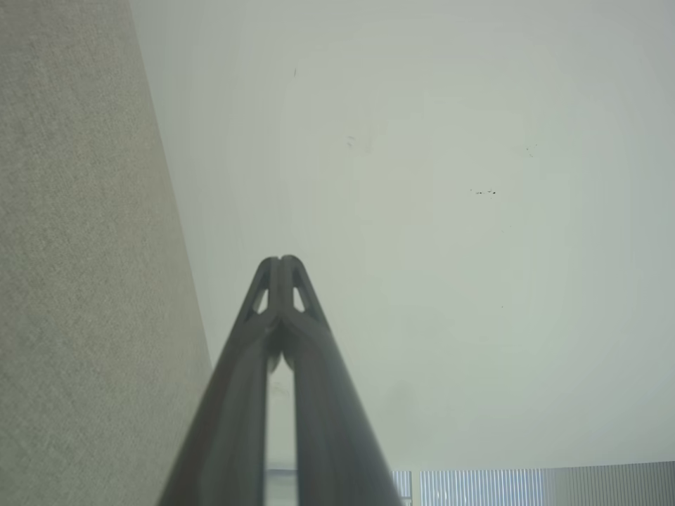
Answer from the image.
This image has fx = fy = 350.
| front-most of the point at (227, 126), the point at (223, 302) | The point at (227, 126) |
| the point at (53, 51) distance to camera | 6.6 inches |
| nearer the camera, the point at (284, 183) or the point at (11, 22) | The point at (11, 22) |
